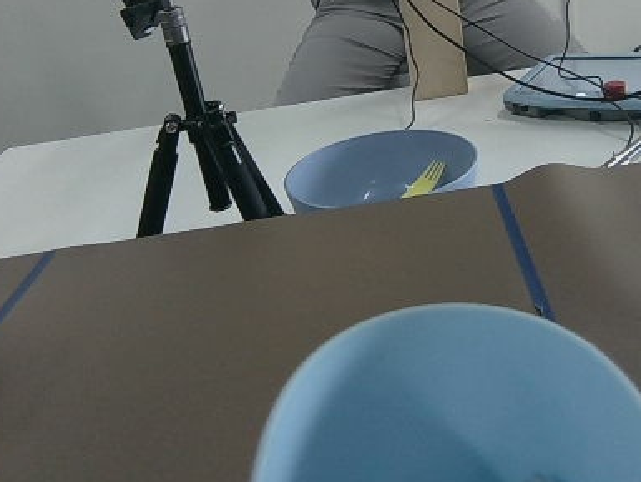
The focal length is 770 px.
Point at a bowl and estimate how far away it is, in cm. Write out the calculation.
Pixel: (371, 167)
Endpoints: (285, 182), (475, 151)
Span in pixels = √((475 − 285)² + (182 − 151)²) = 193 px
Physical span ≈ 19.4 cm
Distance = focal length × physical span ÷ span in pixels = 770 × 19.4 ÷ 193 = 77.4 cm
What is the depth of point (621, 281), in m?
0.510
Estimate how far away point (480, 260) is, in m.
0.564
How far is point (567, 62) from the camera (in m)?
1.222
